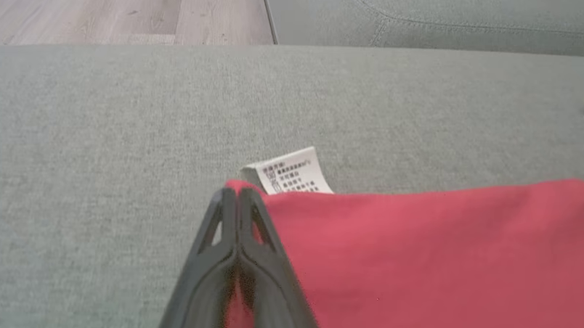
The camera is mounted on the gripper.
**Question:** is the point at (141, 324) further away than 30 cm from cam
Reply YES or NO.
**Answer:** NO

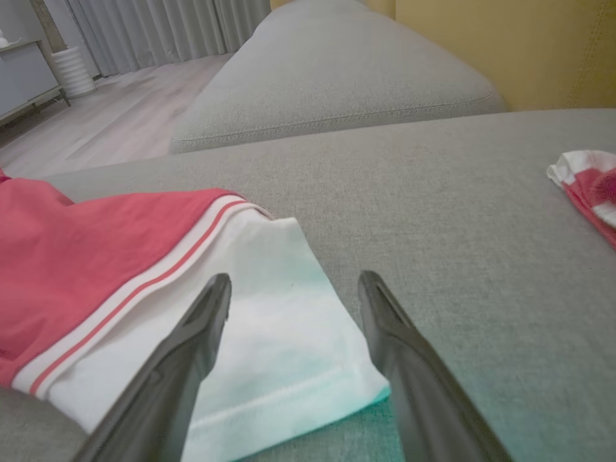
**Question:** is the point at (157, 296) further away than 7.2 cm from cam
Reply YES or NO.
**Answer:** YES

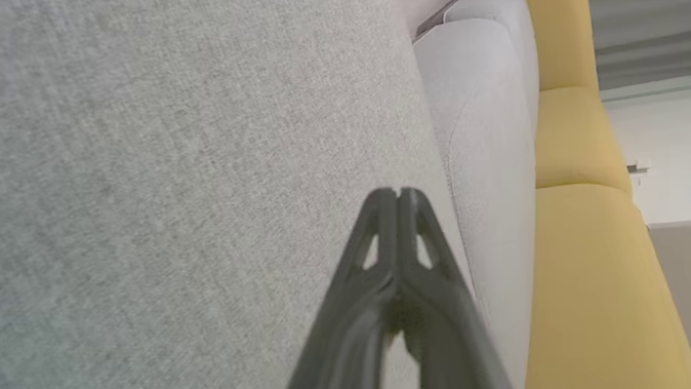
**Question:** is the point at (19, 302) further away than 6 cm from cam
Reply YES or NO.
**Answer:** YES

